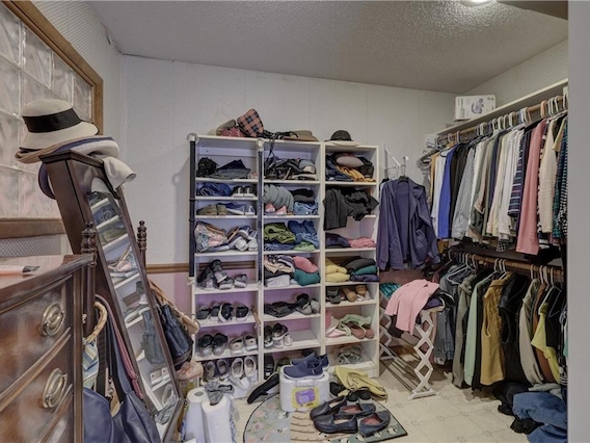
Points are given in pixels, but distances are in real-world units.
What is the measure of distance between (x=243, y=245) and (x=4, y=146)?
135 centimetres

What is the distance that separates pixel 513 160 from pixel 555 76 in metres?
0.81

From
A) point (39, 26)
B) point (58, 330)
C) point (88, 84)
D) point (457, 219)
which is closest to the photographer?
point (58, 330)

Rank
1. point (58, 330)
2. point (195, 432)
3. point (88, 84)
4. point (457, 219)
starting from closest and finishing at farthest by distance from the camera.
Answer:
1. point (58, 330)
2. point (195, 432)
3. point (88, 84)
4. point (457, 219)

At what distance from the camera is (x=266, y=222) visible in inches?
94.9

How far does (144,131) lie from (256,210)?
39.9 inches

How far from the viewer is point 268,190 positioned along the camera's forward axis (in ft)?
7.31

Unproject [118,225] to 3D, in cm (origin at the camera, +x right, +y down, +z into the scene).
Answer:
(-75, 2, 133)

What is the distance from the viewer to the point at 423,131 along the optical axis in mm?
2827

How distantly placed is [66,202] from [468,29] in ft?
7.64

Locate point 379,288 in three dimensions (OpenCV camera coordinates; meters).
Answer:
(0.70, 0.55, 2.46)

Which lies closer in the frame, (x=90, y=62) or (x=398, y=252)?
(x=90, y=62)

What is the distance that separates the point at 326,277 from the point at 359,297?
336 millimetres

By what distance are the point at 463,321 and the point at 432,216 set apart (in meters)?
0.80

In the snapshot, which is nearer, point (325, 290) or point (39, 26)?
point (39, 26)

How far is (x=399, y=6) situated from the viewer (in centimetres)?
168

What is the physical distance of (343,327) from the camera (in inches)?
95.8

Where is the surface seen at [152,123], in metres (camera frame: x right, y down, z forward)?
(-1.07, -0.74, 2.33)

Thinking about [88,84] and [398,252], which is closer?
[88,84]

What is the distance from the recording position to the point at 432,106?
2829mm

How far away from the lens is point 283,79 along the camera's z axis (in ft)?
8.32

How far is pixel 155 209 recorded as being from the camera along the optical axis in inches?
92.1

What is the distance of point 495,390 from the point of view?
2.07 metres
